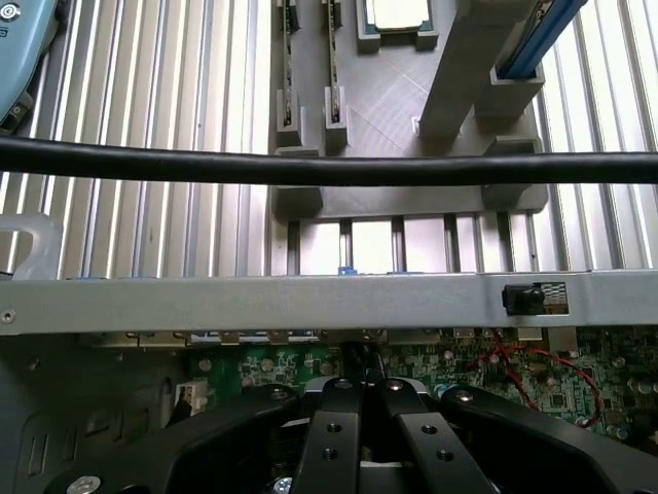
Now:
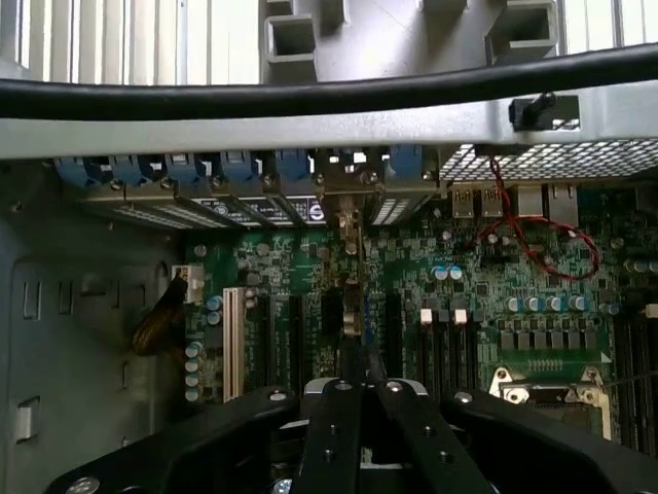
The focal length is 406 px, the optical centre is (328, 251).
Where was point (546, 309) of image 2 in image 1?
hidden
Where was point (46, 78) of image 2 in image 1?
[69, 193]
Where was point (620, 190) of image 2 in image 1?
hidden
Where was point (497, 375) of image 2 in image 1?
out of view
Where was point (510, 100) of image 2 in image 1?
[503, 284]
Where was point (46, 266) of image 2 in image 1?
[55, 415]
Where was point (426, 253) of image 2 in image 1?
[428, 371]
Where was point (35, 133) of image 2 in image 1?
[62, 311]
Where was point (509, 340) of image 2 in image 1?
hidden
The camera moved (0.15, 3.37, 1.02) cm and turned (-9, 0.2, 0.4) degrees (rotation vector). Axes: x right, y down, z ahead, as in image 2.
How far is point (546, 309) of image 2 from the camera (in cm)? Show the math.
In image 1: hidden, so can't triangulate
Estimated depth ≈ 25.4 cm
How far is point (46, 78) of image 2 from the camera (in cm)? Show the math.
In image 1: (69, 193)
Lens distortion: small
Corrected for the turn = (69, 193) rotated by (9, -0.2, -0.4) degrees = (57, 128)
Parallax in y = 128 - 78 = 50 px
Pixels from centre = 128 - 251 = -123 px
Depth = (focal length * move down - pixels from centre * move ahead) / parallax = (406 * 3.37 - (-123) * 1.02) / 50 = (1368.22 - (-125.46)) / 50 = 1493.68 / 50 = 29.9 cm
